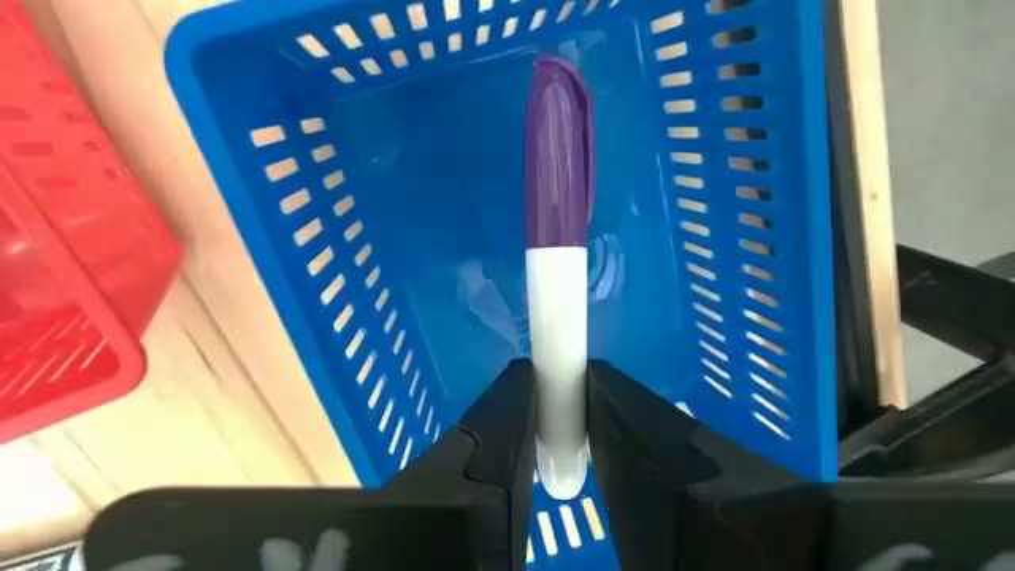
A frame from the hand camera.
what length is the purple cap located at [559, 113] Roughly 1.3 in.
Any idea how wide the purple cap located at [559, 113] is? Roughly 0.5 in.
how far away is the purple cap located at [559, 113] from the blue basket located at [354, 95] Roughly 2.9 in.
